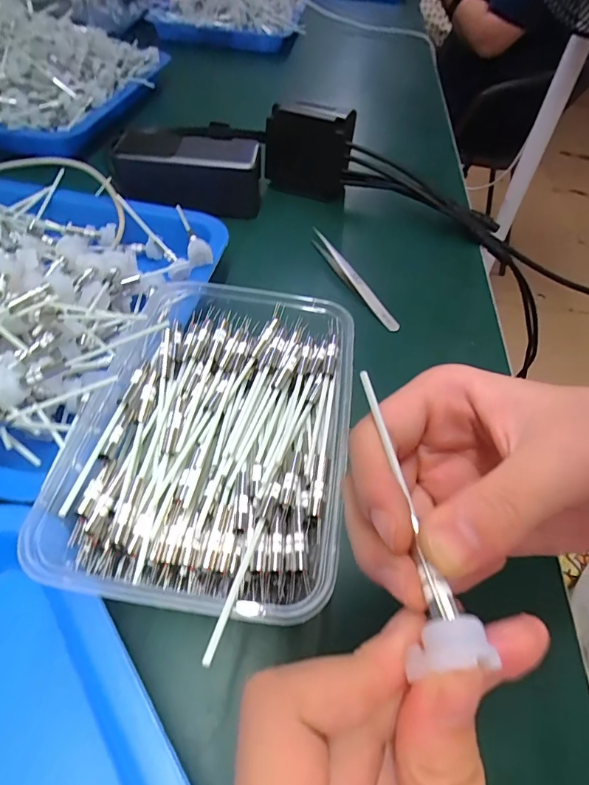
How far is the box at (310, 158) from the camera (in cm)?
43.5
